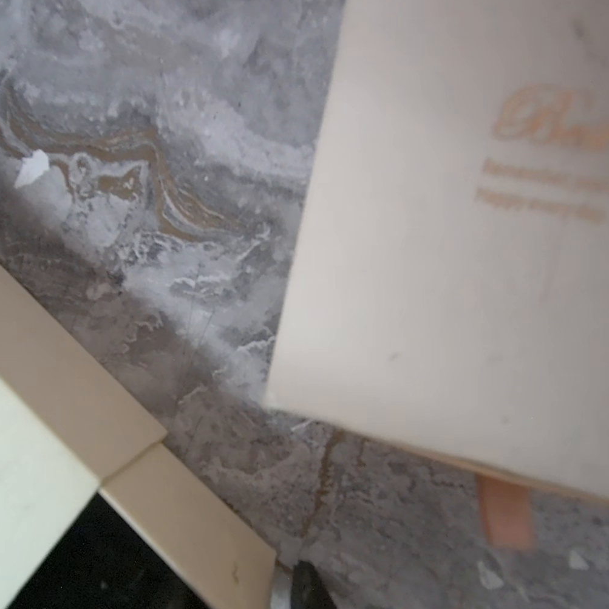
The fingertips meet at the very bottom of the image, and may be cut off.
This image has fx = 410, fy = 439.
How far is the larger cream box at pixel (569, 248) laterally from where the fingertips are?
A) left by 1.9 in
B) right by 1.9 in
B
Using the camera on the wrist, should the hand be nudged up or down to point right at the larger cream box at pixel (569, 248)?
A) down
B) up
B
What's the depth to the larger cream box at pixel (569, 248)?
A) 1.4 in
B) 2.4 in
C) 4.3 in
B
